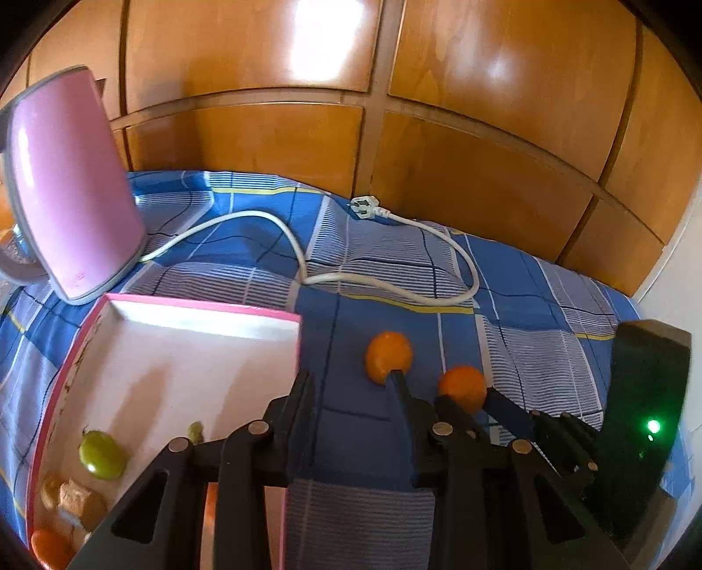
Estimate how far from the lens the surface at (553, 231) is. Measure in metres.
~0.344 metres
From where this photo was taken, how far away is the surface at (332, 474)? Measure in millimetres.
~142 millimetres
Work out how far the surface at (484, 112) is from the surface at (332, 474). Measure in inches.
~15.7 inches
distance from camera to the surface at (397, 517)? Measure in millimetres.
~126 millimetres
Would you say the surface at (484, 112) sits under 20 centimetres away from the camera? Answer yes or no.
no
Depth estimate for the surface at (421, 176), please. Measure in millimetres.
~317 millimetres
